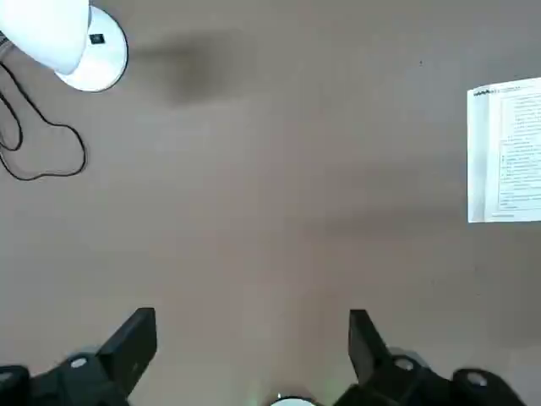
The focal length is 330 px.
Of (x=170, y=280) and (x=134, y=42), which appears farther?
(x=170, y=280)

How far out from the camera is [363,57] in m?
0.56

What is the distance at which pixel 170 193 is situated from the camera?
618 millimetres

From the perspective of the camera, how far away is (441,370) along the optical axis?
0.67 meters

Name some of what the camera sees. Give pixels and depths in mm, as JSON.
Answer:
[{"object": "book", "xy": [506, 151], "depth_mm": 555}]

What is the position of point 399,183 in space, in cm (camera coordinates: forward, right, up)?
(59.9, 23.3, 4.5)

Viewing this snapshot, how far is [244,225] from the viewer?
0.62m

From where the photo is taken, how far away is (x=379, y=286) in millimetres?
640

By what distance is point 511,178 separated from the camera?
0.56m

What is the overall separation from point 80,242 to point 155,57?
381 millimetres

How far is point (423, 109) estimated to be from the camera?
57.2 centimetres

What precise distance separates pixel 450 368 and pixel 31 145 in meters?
0.93

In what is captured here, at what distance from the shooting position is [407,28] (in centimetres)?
54.7

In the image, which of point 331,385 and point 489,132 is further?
point 331,385

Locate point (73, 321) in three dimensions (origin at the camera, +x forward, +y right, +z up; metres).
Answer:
(0.680, -0.416, -0.239)

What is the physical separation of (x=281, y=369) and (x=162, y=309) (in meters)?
0.28

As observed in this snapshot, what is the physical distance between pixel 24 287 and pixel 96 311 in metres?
0.16

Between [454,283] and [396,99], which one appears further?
[454,283]
